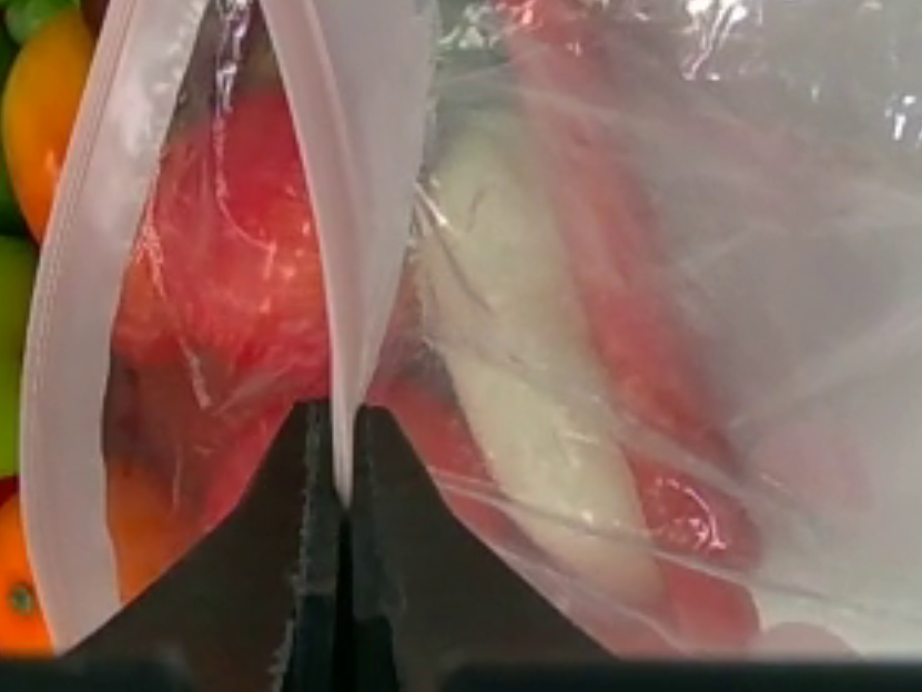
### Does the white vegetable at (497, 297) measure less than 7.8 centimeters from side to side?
Yes

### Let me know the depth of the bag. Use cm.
31.3

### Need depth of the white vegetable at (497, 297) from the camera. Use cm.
31.3

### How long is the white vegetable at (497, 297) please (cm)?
10.8

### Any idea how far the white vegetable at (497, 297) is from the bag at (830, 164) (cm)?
8.6

